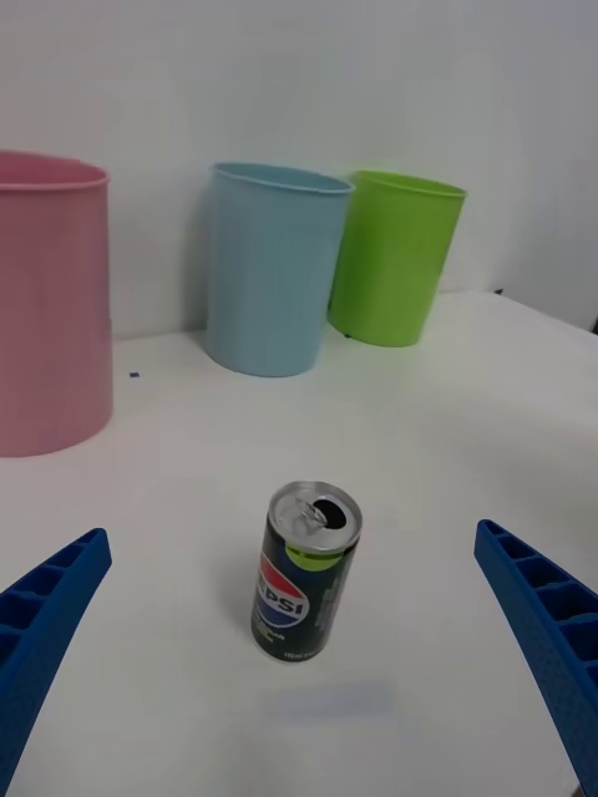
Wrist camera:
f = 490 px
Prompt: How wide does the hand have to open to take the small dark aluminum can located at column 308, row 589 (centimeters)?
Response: ~4.9 centimeters.

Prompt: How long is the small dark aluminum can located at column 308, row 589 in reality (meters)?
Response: ~0.111 meters.

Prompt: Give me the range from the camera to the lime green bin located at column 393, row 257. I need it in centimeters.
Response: ~67.8 centimeters.

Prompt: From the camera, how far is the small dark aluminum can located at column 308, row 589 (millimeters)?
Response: ~262 millimeters.

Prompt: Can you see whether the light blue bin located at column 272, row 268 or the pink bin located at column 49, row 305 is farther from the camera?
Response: The light blue bin.

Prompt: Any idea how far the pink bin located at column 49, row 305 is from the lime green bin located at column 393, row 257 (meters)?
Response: ~0.462 meters.

